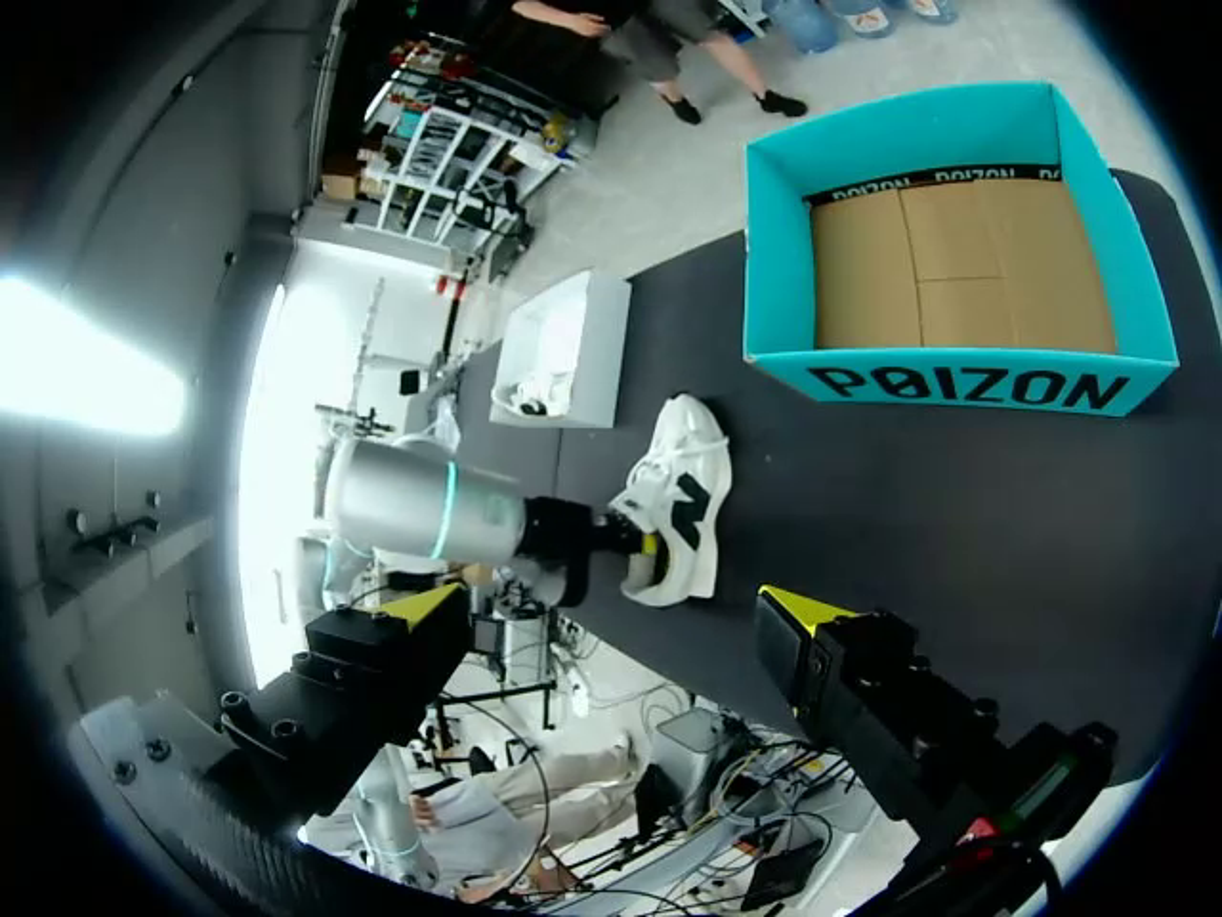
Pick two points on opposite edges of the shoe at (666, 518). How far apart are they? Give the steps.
Physical size ≈ 28.0 cm
Edge pixels: (653, 606), (685, 396)
Apparent size = √((685 - 653)² + (606 - 396)²) = 212 px
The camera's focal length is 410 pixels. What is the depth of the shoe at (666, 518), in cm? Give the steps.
Distance from the camera = focal length × physical size / apparent size = 410 × 28.0 / 212 = 54.2 cm
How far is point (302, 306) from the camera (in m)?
3.623
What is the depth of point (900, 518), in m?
0.340
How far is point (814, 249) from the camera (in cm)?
43.7
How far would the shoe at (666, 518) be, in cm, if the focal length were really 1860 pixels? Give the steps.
Distance from the camera = focal length × physical size / apparent size = 1860 × 28.0 / 212 = 245.7 cm
